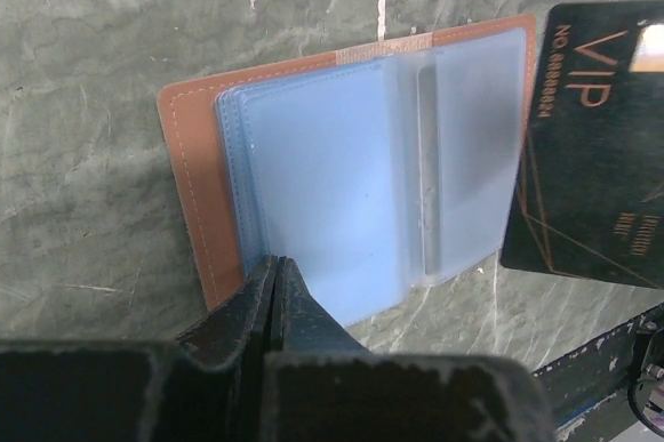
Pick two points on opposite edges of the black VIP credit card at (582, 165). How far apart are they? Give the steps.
Physical span ≈ 8.3 cm
Endpoints: (582, 3), (582, 276)
Span in the image = 276 − 3 = 273 px
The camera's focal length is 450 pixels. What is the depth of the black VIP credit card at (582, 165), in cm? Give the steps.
Depth = focal length × physical span ÷ span in the image = 450 × 8.3 ÷ 273 = 13.7 cm
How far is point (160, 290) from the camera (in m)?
0.143
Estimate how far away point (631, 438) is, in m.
0.411
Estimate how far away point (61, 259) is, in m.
0.125
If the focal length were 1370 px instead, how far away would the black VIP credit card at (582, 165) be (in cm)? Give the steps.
Depth = focal length × physical span ÷ span in the image = 1370 × 8.3 ÷ 273 = 41.7 cm
